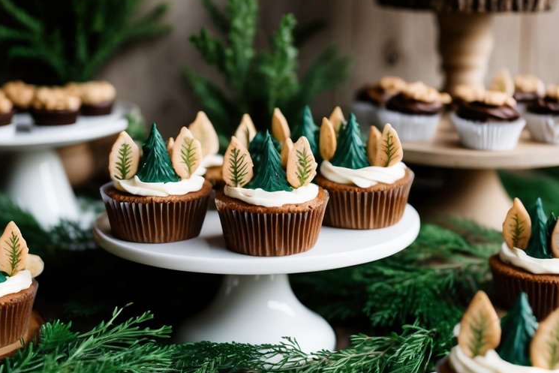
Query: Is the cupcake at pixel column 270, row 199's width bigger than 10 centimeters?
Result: no
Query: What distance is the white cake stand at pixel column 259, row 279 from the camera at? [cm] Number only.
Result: 101.9
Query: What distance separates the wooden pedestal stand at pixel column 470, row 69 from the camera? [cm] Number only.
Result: 126.5
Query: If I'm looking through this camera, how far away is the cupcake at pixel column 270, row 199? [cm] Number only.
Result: 95.8
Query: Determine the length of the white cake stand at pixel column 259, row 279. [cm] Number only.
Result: 22.2
